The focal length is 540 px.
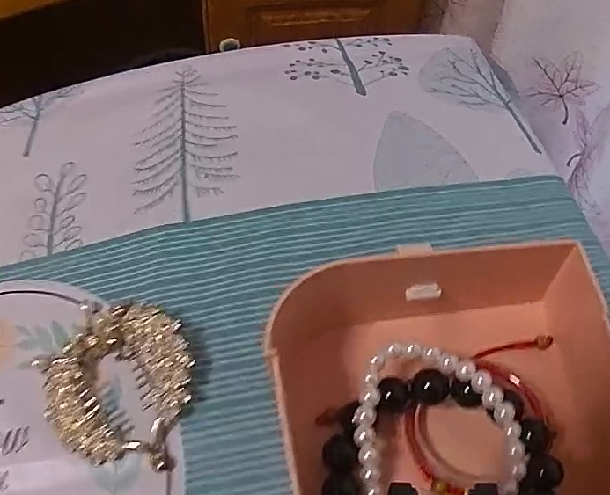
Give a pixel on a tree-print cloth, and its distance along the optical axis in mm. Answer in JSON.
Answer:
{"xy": [108, 151], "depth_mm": 322}

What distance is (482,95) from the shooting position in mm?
351

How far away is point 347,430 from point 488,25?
1.950ft

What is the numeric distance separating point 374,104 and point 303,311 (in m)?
0.183

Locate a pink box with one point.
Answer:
(302, 362)

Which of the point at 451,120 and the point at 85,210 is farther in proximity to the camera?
the point at 451,120

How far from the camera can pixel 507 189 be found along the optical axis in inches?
11.59

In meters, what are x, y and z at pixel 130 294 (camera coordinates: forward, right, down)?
(0.258, -0.087, 0.020)

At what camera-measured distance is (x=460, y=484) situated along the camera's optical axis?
0.186m

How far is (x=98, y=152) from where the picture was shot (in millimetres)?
323

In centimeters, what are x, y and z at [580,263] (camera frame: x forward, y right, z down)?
(20.4, 11.3, 0.4)

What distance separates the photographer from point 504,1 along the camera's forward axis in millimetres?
537

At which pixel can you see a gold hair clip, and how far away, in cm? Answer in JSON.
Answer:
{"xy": [121, 380], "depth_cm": 23.0}

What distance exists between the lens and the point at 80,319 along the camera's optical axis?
251mm

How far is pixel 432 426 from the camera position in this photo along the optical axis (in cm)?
20.8

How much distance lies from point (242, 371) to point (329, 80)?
0.213 metres

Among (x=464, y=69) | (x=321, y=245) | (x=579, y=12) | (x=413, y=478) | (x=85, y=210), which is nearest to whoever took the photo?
(x=413, y=478)

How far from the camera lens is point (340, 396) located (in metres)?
0.217

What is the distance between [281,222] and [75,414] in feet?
0.450

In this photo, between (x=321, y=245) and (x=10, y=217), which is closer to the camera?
(x=321, y=245)
